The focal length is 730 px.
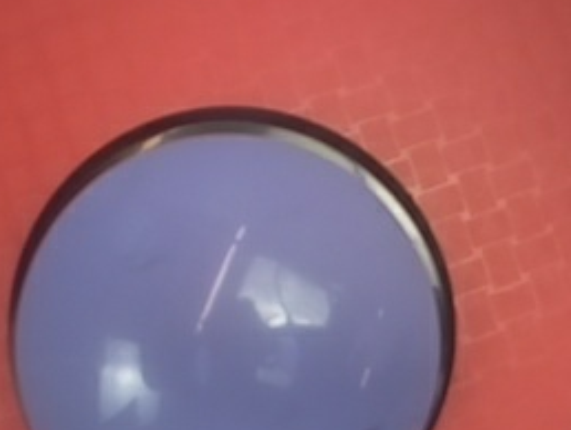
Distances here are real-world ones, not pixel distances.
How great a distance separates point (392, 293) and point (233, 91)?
0.056 meters

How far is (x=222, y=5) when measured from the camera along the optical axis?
15.0 centimetres

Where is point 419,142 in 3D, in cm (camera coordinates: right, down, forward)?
(2.7, -1.5, 15.0)

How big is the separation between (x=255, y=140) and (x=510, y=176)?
2.35 inches

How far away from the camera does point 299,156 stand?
121mm

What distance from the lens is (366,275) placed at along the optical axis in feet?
0.386

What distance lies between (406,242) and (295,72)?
48mm

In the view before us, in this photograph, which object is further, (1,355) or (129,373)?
(1,355)

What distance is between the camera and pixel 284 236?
0.117 metres

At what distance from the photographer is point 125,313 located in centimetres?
11.4

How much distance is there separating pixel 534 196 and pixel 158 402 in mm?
87

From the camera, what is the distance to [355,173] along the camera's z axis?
0.406ft

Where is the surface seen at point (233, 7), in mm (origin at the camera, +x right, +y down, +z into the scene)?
(-11, -42, 150)

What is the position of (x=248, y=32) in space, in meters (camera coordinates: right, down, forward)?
(-0.007, -0.037, 0.150)

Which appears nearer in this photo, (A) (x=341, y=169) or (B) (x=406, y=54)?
(A) (x=341, y=169)

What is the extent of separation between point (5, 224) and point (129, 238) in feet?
0.146

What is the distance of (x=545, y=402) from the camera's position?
14.9cm

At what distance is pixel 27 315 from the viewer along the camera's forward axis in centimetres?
11.6

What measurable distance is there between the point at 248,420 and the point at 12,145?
0.248 feet

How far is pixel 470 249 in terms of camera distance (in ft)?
0.491

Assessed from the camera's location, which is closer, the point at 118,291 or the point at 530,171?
the point at 118,291
